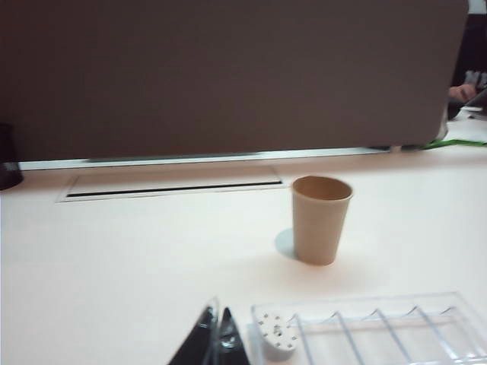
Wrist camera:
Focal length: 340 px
Distance, please: fingertips to the tan paper cup.
1. 67.3cm
2. 31.2cm
2. 31.2cm
